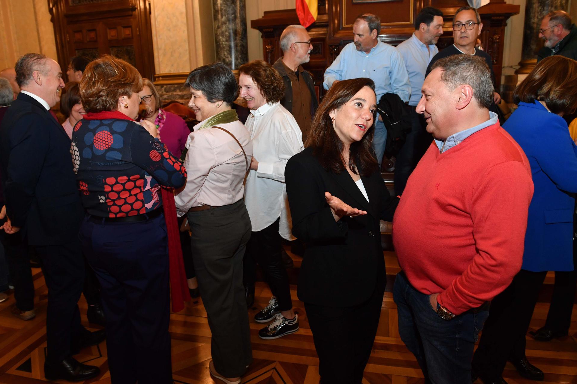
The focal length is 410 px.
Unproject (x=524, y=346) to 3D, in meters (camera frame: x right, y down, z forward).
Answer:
(1.40, 0.91, 2.43)

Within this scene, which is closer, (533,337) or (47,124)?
(47,124)

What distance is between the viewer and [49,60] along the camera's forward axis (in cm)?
229

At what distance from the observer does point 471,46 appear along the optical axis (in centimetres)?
341

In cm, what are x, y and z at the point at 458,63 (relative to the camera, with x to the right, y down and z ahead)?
(59, -45, 142)

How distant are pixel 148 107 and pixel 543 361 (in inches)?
122

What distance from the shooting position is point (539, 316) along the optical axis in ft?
10.1

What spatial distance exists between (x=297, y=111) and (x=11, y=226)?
7.19ft

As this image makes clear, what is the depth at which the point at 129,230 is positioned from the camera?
1.86 m

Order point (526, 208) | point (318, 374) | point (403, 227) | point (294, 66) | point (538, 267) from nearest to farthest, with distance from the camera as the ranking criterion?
point (526, 208)
point (403, 227)
point (538, 267)
point (318, 374)
point (294, 66)

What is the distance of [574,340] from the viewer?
2.78 metres

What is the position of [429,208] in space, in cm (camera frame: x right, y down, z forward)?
(50, 6, 147)

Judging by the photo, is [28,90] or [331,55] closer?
[28,90]

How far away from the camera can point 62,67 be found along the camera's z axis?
778 cm

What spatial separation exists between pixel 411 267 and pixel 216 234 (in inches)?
39.4

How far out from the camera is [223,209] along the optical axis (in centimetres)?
214

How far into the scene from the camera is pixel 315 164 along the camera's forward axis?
165 cm

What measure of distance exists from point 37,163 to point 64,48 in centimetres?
670

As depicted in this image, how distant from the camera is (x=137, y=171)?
5.96 ft

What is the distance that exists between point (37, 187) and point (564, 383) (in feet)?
10.4

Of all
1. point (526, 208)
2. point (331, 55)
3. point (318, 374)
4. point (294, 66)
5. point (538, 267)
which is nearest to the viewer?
point (526, 208)

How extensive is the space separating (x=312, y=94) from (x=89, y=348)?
2643mm

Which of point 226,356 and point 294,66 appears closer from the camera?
point 226,356
